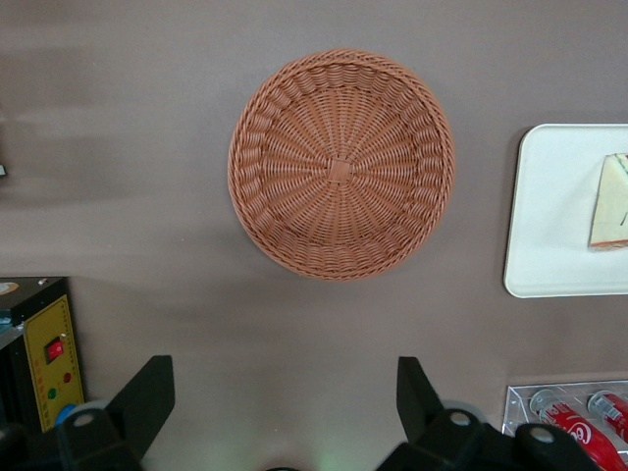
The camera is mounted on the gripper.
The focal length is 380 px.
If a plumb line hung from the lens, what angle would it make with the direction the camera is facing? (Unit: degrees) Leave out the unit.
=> 14
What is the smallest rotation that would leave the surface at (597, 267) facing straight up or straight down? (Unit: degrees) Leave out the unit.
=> 0
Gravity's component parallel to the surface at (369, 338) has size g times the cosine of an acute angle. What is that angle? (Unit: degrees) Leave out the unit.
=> 90
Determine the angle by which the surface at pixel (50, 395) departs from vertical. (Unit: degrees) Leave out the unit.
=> 1
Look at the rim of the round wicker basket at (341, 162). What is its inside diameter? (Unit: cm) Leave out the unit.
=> 27.4
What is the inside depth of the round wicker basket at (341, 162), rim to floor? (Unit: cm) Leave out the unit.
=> 4.9
